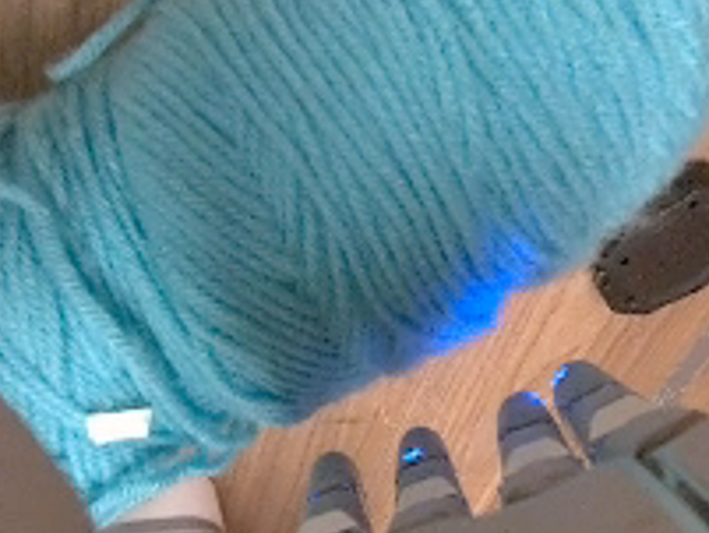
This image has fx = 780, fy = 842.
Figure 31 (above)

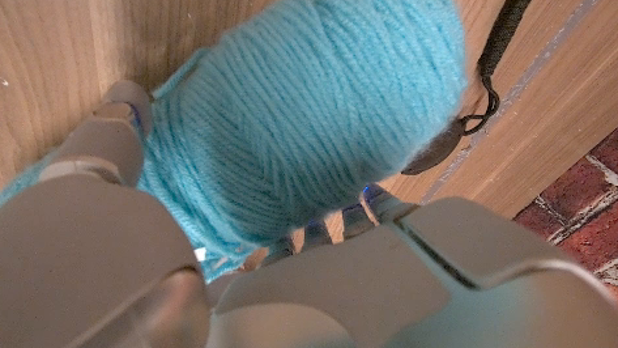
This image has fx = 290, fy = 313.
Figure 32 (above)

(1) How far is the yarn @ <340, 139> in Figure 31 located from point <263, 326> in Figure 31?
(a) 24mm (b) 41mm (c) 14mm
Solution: b
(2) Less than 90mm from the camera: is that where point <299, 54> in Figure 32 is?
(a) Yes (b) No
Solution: b
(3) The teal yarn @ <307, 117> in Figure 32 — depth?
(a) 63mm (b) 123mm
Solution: b
